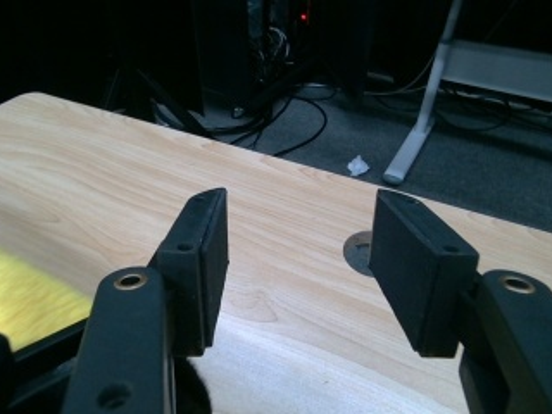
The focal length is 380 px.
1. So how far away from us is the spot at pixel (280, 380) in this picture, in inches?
approx. 9.3 in
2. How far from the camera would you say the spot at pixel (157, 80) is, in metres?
approx. 1.422 m
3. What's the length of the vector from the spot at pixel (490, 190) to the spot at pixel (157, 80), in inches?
approx. 49.9 in
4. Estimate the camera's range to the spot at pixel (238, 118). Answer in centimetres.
approx. 167.6 cm
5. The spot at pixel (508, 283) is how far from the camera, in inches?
approx. 2.6 in
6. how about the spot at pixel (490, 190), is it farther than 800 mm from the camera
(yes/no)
yes
